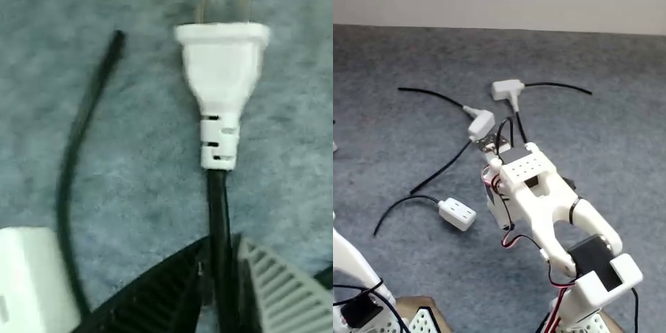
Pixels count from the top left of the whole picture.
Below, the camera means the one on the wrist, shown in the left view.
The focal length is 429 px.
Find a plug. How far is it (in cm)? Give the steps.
Position in the image: (221, 63)
Edges: (222, 23), (222, 169)
Size in pixels = 169 - 23 = 146 px
Actual size ≈ 4.7 cm
Distance from the camera = focal length × actual size / size in pixels = 429 × 4.7 / 146 = 13.8 cm
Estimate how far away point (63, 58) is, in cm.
16.0
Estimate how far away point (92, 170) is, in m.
0.16
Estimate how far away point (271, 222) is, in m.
0.15
